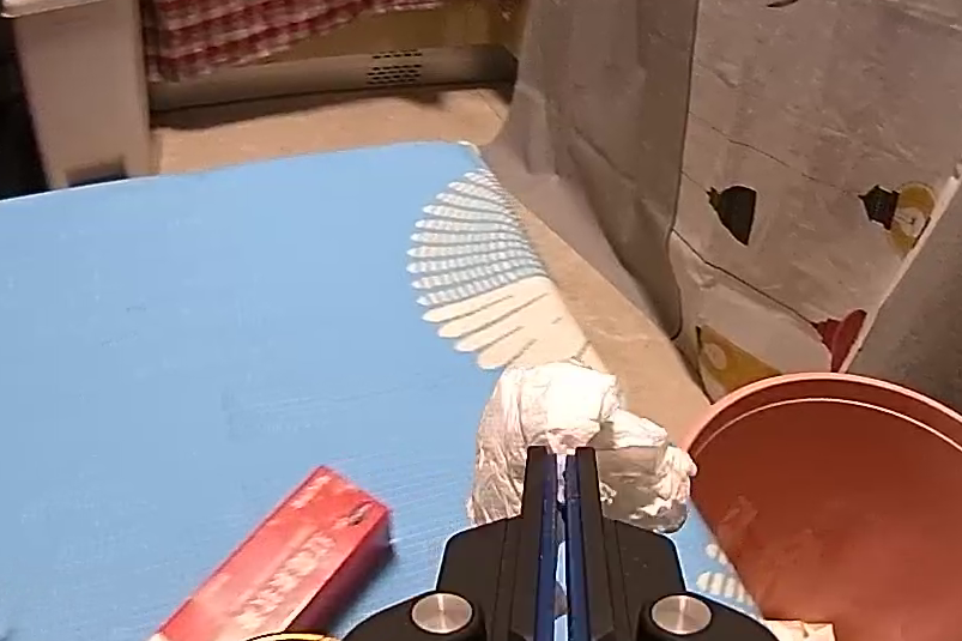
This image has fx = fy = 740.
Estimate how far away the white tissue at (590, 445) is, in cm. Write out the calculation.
Real span ~ 4.0 cm
Endpoints: (477, 441), (679, 449)
Span in pixels = sqrt((679 - 477)**2 + (449 - 441)**2) = 202 px
Distance = focal length * real span / span in pixels = 740 * 4.0 / 202 = 14.7 cm
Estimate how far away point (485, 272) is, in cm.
40.7
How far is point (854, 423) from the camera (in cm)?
43.4
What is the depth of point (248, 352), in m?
0.334
